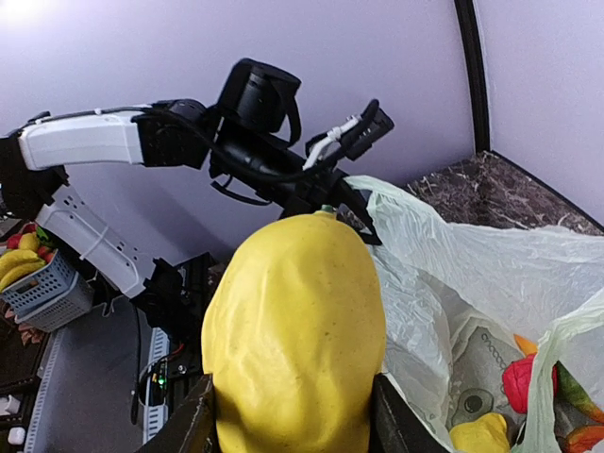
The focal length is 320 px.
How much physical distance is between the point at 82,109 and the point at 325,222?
24.33 inches

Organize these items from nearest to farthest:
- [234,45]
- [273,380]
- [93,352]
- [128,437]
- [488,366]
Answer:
[273,380] < [488,366] < [128,437] < [234,45] < [93,352]

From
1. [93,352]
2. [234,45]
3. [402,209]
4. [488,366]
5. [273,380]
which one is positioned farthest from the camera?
[93,352]

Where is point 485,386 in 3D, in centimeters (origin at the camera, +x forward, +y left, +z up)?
(31.1, -23.2, -19.3)

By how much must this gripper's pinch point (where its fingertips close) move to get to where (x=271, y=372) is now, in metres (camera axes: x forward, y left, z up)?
(-0.014, 0.006, 0.014)

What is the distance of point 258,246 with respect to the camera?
10.1 centimetres

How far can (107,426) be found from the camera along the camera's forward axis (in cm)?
43.0

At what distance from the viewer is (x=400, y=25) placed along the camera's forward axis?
534 millimetres

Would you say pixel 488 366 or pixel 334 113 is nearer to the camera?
pixel 488 366

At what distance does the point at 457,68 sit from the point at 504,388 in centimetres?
63.7

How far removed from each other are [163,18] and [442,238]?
1.816 ft

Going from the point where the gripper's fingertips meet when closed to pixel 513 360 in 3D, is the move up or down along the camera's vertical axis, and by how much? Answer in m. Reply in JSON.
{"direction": "down", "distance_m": 0.115}

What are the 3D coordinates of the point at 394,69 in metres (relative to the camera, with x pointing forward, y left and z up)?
(0.581, -0.206, 0.319)

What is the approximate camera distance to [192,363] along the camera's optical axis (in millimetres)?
486

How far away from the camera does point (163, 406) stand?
0.44 meters

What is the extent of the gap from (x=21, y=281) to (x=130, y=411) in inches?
16.54

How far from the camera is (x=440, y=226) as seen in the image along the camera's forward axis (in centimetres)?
25.4

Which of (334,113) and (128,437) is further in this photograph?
(334,113)

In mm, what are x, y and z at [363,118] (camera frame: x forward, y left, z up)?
(274, -63, 97)

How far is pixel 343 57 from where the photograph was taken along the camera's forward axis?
553mm

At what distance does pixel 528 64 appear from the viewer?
1.456ft

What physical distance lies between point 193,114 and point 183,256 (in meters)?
0.49

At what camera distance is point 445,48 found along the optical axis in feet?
1.87

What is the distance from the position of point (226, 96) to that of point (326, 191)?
13.5cm

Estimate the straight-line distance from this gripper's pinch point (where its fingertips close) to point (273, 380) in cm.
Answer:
2.0

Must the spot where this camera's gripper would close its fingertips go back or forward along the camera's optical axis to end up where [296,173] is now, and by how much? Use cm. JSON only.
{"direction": "forward", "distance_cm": 20.3}

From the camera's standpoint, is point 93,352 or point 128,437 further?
point 93,352
